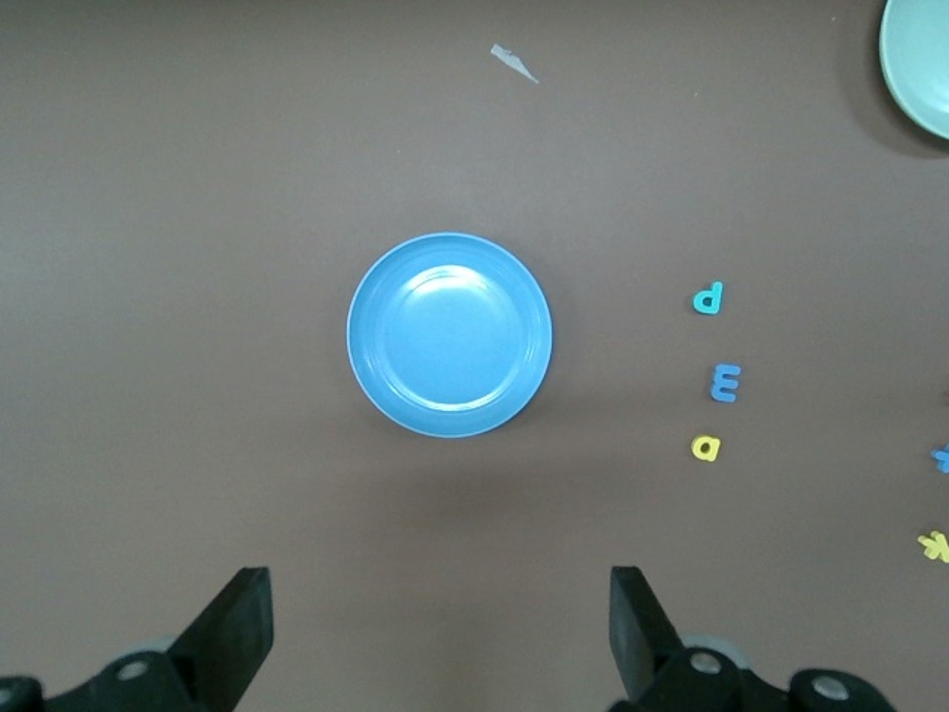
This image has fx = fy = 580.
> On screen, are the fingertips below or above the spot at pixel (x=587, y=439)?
Below
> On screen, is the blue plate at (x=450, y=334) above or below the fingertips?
Above
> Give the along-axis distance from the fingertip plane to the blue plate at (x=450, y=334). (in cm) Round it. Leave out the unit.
41
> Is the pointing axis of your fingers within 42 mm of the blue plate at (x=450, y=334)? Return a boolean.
False
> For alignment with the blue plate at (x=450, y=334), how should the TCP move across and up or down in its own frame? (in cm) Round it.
2 to the left, 5 up
